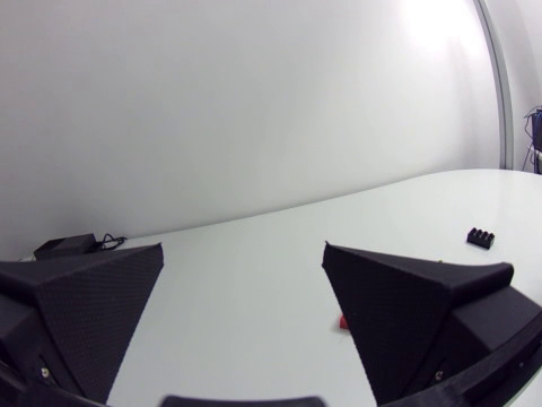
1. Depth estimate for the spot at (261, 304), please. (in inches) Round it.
16 in.
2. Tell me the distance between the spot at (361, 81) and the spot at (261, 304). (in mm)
748 mm.
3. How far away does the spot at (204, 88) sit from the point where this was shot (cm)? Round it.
68 cm.
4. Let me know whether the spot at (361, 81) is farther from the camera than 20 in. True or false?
True.
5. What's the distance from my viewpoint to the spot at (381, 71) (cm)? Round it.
76 cm.
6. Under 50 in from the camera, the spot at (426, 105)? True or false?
True.
